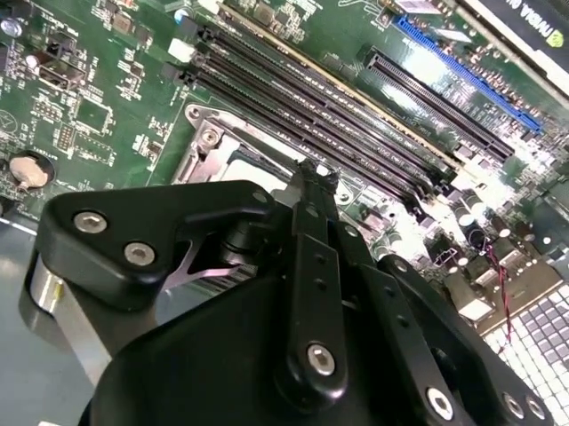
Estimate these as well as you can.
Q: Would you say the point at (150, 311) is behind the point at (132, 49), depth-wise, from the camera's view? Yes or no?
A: No
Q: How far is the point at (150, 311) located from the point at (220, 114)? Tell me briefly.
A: My estimate is 12.4 cm.
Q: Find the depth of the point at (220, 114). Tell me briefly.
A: About 17.7 cm from the camera.
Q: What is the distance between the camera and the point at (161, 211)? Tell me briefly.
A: Maybe 8.6 cm.
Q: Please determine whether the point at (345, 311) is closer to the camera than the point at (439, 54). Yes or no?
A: Yes
